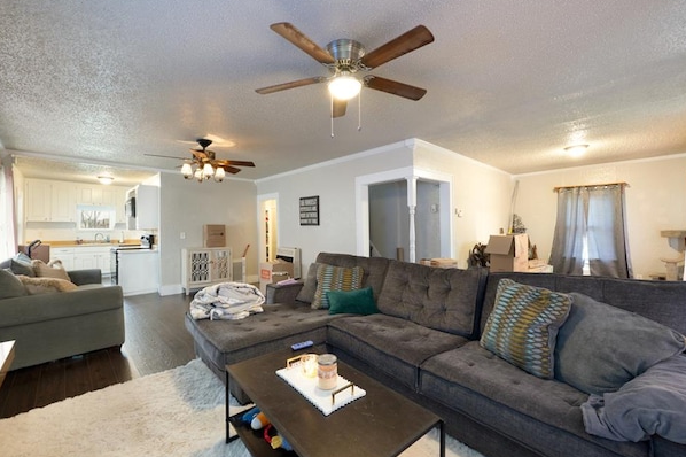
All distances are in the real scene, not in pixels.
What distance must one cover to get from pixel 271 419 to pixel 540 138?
4393mm

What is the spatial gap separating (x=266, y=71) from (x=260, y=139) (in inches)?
69.4

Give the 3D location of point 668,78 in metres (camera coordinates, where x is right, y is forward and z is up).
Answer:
(2.59, 2.31, 1.19)

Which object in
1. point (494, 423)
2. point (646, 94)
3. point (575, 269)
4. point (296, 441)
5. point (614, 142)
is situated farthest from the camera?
point (575, 269)

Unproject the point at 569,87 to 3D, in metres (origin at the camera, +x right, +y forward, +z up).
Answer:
(1.92, 2.48, 1.19)

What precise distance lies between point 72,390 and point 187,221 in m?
4.15

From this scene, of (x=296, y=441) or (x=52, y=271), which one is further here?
(x=52, y=271)

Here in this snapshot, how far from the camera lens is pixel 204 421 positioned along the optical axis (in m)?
1.99

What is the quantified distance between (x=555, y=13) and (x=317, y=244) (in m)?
4.42

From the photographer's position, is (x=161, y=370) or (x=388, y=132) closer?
(x=161, y=370)

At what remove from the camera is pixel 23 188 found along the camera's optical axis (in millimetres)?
6296

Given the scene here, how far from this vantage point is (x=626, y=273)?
5115 mm

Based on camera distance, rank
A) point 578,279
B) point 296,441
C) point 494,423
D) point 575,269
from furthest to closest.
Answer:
point 575,269 > point 578,279 > point 494,423 > point 296,441

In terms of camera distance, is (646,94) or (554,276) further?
(646,94)

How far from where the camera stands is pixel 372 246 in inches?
238

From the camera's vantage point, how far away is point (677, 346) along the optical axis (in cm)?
137

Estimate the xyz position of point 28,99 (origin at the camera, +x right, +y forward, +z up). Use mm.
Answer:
(-2805, 2713, 1152)

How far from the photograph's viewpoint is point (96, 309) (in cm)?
308

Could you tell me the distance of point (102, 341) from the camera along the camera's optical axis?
3129 mm

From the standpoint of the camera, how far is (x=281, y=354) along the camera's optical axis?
193 cm

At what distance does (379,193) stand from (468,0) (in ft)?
14.6

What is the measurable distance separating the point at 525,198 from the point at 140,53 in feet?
22.7

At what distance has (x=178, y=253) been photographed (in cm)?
605
